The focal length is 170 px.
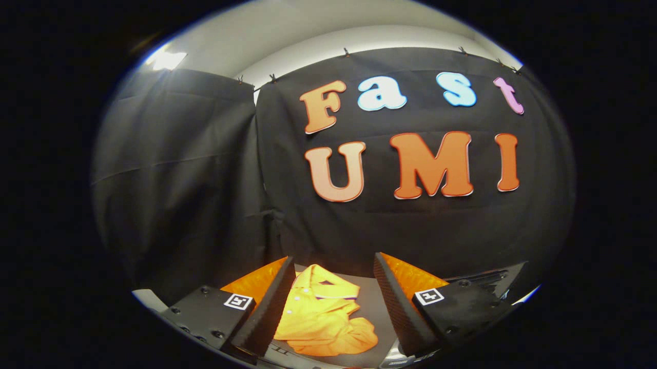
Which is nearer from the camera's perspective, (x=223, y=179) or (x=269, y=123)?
(x=223, y=179)

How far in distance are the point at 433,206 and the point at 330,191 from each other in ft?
1.752

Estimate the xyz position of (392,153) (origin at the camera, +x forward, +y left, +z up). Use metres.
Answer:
(0.735, -0.278, 0.204)

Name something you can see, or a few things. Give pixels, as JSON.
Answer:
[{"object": "yellow shirt", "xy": [321, 318]}, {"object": "bright light", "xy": [165, 60]}, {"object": "pale ceiling", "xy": [287, 36]}, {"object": "small square marker", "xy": [238, 301]}]

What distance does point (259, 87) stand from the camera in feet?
3.438

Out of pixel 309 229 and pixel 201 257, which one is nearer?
pixel 201 257

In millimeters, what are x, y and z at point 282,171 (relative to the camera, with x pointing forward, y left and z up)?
(1008, 313, 140)

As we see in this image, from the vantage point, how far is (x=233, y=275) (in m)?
0.713

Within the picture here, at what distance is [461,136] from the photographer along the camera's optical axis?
570mm

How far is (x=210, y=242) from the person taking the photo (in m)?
0.646

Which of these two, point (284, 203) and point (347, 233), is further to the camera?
point (284, 203)

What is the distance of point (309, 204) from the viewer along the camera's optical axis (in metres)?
0.998

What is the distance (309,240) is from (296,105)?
1019mm

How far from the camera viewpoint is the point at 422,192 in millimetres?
693

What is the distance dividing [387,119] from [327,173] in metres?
0.458

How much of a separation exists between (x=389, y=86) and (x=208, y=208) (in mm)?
1191

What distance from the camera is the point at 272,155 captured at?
1.000 m

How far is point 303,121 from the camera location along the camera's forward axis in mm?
943
